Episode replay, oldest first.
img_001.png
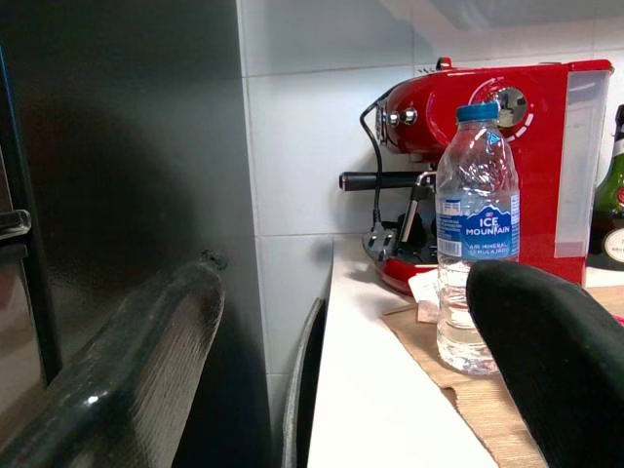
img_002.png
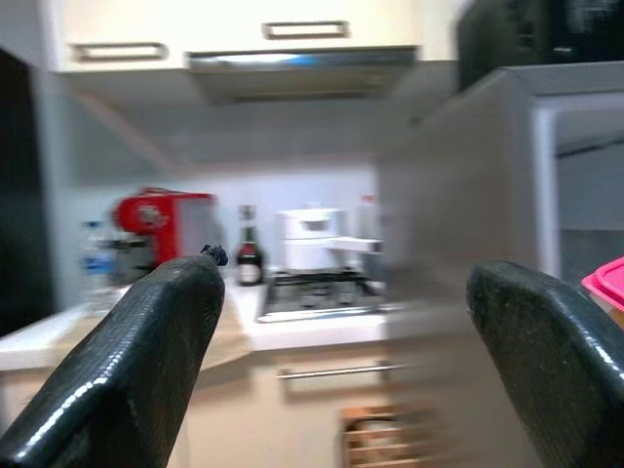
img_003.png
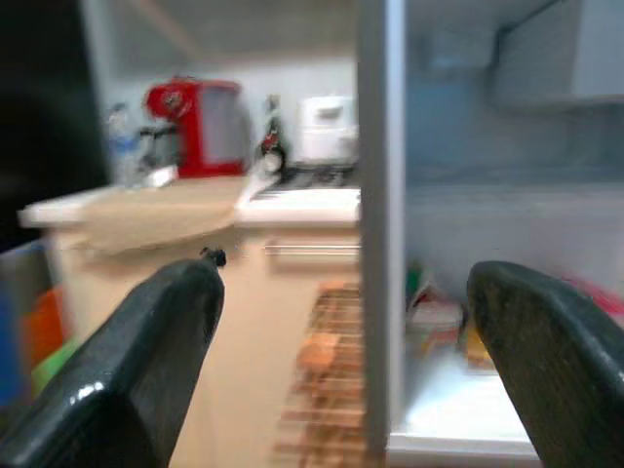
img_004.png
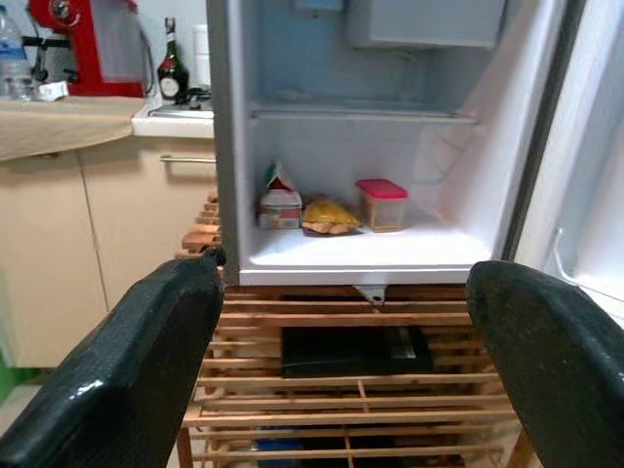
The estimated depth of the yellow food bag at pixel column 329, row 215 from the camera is 638 mm.
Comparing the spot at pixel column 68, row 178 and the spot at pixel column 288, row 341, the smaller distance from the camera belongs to the spot at pixel column 288, row 341.
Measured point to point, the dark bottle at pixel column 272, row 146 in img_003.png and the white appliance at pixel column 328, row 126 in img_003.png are 220 mm apart.
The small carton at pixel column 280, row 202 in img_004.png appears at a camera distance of 631 mm.
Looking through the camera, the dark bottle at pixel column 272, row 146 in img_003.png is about 1115 mm away.
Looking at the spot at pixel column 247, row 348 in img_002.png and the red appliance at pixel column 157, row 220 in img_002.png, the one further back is the red appliance at pixel column 157, row 220 in img_002.png.
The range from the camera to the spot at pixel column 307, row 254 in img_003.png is 760 mm.
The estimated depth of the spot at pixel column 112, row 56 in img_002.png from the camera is 917 mm.
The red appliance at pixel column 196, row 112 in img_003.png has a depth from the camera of 995 mm.
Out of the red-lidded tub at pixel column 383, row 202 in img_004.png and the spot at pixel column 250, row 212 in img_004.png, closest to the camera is the spot at pixel column 250, row 212 in img_004.png.
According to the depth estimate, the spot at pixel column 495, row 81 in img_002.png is 325 mm from the camera.
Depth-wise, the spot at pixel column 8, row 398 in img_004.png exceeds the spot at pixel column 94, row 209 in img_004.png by 170 mm.
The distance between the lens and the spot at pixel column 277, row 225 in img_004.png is 645 mm.
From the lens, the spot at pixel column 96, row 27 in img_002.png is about 905 mm away.
